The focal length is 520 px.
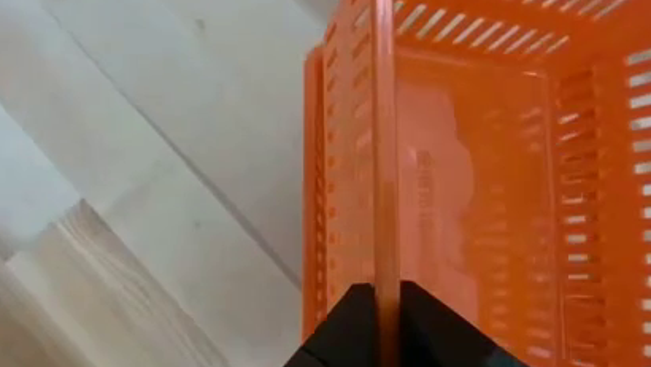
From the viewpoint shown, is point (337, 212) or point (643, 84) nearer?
point (337, 212)

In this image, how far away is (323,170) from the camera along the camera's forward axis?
159 mm

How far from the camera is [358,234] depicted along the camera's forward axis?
4.35 inches

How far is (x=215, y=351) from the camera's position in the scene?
0.734 ft

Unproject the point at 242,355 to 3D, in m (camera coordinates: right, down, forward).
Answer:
(-0.037, 0.076, 0.224)

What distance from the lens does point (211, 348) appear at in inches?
8.81

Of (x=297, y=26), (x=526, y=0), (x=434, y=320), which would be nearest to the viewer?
(x=434, y=320)

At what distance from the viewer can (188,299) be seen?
0.23 meters

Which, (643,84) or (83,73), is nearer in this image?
(643,84)

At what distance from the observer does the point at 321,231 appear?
6.18 inches

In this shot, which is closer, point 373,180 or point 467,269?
point 373,180

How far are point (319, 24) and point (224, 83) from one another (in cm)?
5.5

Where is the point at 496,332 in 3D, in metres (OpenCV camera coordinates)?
(0.059, 0.052, 0.175)

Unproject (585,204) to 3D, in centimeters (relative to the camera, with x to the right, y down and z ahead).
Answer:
(9.2, 0.7, 18.1)

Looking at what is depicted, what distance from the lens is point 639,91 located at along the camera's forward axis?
167mm

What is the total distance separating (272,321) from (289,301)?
0.01 meters

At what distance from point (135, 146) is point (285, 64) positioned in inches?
3.14

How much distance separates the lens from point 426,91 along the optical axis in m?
0.18

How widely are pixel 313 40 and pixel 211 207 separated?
0.09 meters

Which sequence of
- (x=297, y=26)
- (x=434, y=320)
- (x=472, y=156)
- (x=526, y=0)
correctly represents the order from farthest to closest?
(x=297, y=26) → (x=472, y=156) → (x=526, y=0) → (x=434, y=320)

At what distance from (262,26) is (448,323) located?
20.4 centimetres

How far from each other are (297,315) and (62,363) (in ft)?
0.34

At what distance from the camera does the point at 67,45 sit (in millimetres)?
246
